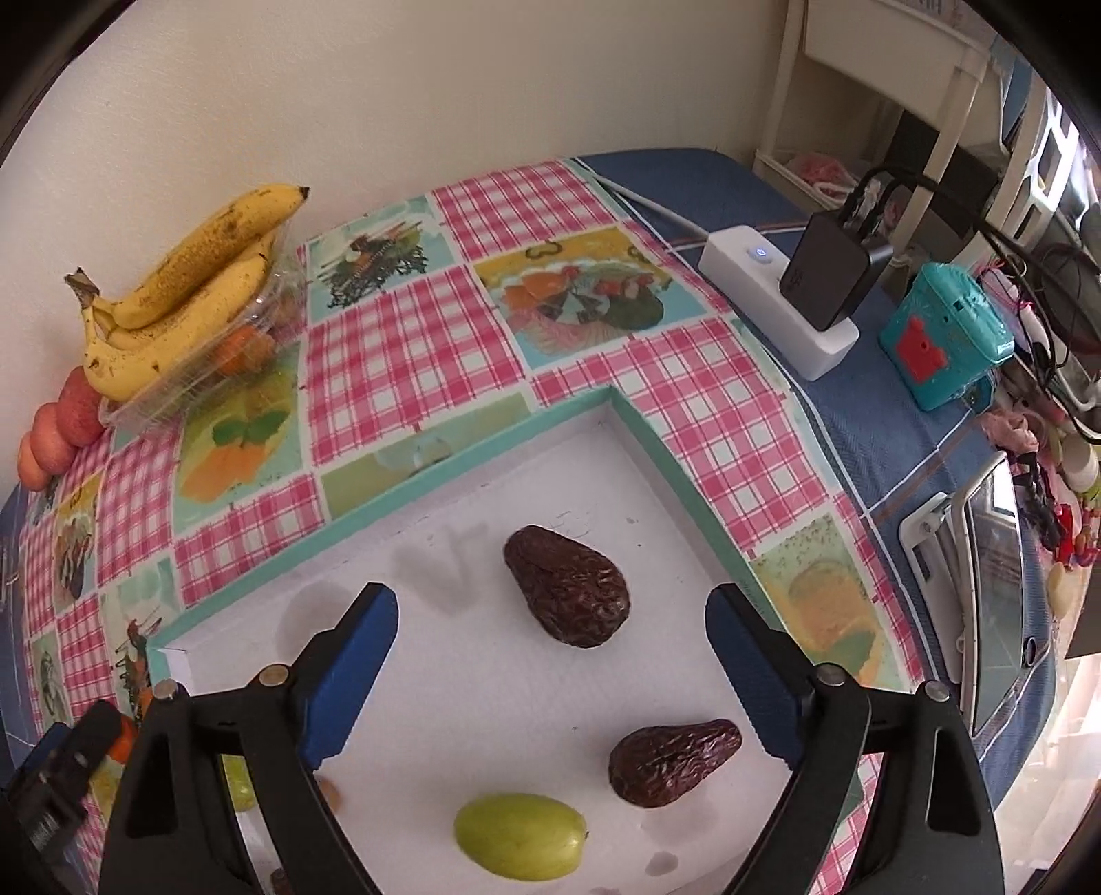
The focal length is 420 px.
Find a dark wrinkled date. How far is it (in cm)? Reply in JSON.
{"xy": [571, 585], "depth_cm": 14.8}
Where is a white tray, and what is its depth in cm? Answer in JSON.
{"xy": [479, 703], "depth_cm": 15.6}
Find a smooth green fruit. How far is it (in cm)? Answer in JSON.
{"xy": [525, 837], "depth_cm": 10.6}
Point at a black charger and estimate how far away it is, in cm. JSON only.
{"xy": [835, 265], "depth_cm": 16.1}
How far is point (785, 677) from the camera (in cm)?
6.6
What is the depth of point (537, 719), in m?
0.153
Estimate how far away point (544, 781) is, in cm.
14.2
